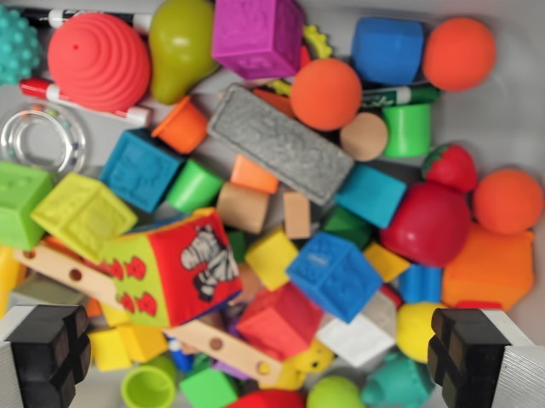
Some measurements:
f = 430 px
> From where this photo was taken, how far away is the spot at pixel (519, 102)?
16.5 inches.
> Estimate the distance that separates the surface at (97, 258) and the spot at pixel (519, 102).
16.7 inches.
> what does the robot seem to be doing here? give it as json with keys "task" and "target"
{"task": "picking items from a cluttered pile", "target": "assorted toys and blocks"}
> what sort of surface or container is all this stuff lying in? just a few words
what looks like a light grey bin
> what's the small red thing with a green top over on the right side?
a toy strawberry
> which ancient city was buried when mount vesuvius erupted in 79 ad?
pompeii (herculaneum too)
